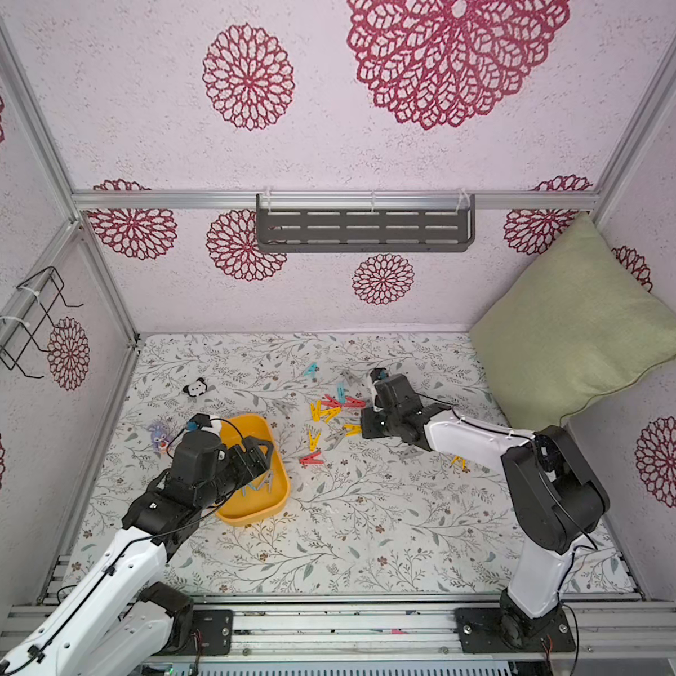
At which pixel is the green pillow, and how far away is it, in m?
(579, 324), 0.865 m
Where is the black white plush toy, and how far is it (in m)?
(195, 389), 1.089 m
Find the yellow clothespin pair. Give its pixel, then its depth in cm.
(318, 413), 105.1 cm
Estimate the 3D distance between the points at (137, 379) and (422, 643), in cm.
90.6
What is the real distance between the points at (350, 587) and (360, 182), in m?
0.851
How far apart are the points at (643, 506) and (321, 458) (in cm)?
67.5
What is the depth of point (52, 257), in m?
0.876
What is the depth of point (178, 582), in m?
0.815
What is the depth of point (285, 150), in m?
0.884
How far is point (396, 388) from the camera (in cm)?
76.4
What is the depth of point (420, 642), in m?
0.749
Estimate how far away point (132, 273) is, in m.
1.114
